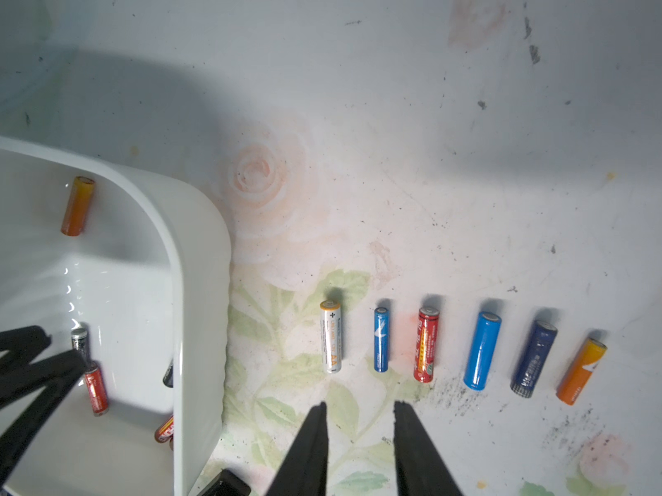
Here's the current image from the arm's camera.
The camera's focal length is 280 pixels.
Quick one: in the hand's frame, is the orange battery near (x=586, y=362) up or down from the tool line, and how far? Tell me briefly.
Move 1.9 in down.
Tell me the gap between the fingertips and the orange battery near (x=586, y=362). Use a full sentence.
The distance from the fingertips to the orange battery near (x=586, y=362) is 6.7 in.
